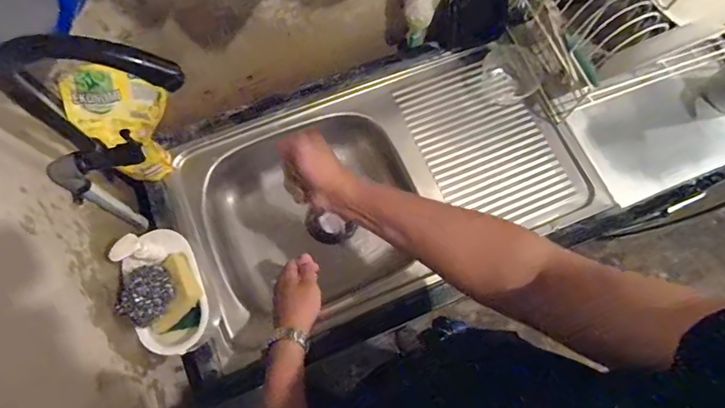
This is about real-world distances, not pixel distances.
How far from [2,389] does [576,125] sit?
906mm

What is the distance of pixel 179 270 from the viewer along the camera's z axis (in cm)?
65.0

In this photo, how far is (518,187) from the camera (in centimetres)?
88.8

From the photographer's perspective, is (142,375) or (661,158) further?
(661,158)

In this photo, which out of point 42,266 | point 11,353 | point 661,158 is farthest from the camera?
point 661,158

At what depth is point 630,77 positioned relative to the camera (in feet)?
2.871

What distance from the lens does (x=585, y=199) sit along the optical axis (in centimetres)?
78.3

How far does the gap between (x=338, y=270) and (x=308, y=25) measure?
1.600 feet

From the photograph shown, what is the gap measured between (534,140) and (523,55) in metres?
0.174

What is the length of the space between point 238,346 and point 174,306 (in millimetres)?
135

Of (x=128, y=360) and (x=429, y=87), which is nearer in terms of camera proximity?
(x=128, y=360)

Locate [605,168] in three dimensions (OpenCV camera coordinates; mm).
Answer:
(464, -68, 824)

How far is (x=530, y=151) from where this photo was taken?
86.1 centimetres

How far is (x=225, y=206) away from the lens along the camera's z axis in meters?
0.855

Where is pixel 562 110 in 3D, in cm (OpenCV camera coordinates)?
(39.3, -18.4, 84.5)

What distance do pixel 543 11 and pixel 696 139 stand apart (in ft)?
1.304

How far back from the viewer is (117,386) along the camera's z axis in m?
0.540

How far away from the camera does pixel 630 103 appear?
84.7 cm

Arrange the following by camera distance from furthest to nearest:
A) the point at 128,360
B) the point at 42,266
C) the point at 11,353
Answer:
the point at 128,360
the point at 42,266
the point at 11,353

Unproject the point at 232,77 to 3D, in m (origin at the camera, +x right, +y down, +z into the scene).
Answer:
(-0.256, -0.248, 0.847)

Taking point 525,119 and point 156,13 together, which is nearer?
point 156,13

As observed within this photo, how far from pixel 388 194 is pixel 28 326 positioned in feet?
1.350

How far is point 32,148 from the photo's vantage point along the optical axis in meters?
0.570
